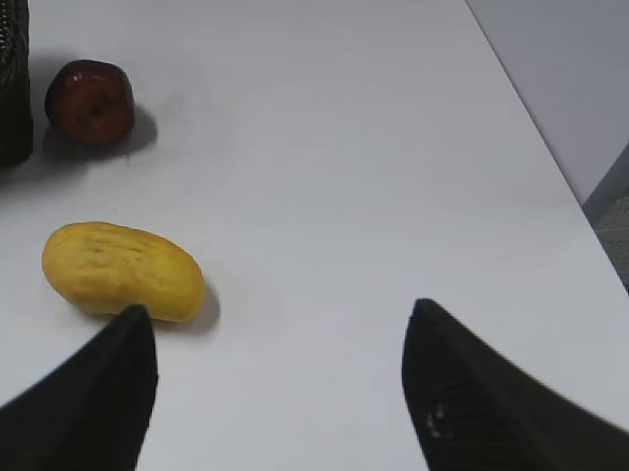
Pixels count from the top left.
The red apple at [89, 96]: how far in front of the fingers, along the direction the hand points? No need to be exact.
Roughly 13 in.
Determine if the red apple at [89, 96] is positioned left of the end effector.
Yes.
